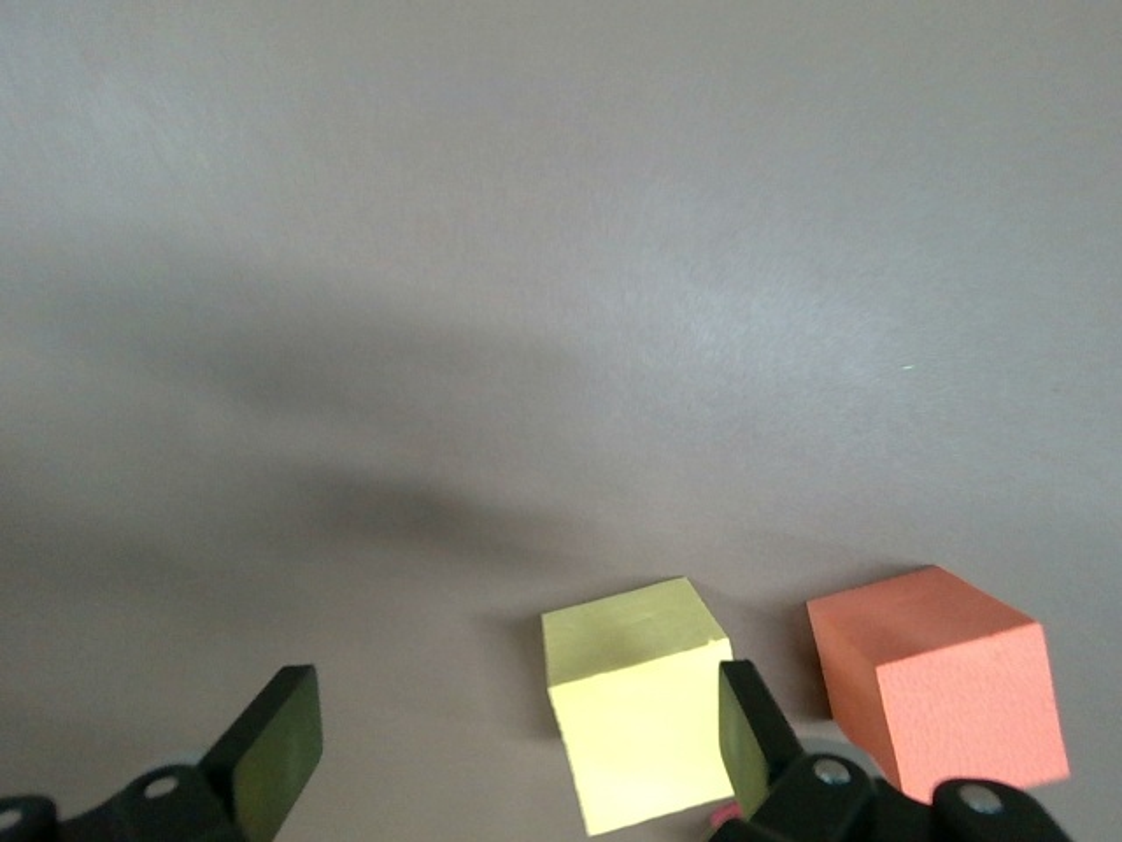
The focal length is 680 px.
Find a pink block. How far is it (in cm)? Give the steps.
Position in the image: (937, 670)
Edge pixels: (833, 710), (1047, 661)
Apparent size = √((1047 − 833)² + (710 − 661)²) = 220 px
Physical size ≈ 8.3 cm
Distance = focal length × physical size ÷ apparent size = 680 × 8.3 ÷ 220 = 25.7 cm
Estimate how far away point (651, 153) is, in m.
0.261
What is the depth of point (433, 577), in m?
0.282
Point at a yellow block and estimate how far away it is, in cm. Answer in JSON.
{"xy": [633, 658], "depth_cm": 24.0}
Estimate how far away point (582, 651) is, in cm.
25.1
